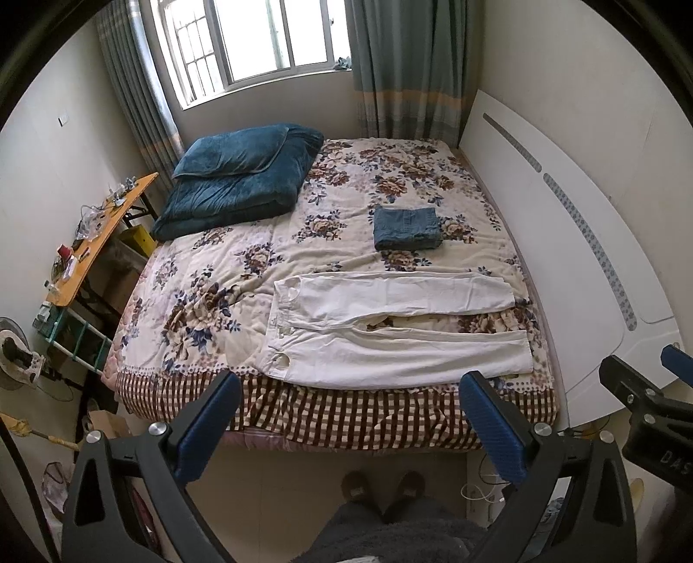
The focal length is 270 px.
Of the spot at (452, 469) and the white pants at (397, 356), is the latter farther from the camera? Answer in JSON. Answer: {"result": false}
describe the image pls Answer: A gripper camera looks down at a floral-covered bed with white pants laid flat, a folded blue cloth and a folded teal quilt, with a window behind and a cluttered desk to the left.
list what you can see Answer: bed, pants, folded blue cloth, teal quilt, curtains, desk, fan, window
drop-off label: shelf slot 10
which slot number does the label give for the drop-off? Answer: slot 10
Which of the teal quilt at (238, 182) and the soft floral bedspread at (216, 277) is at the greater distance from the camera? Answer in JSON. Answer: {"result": "teal quilt"}
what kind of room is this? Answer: a bedroom
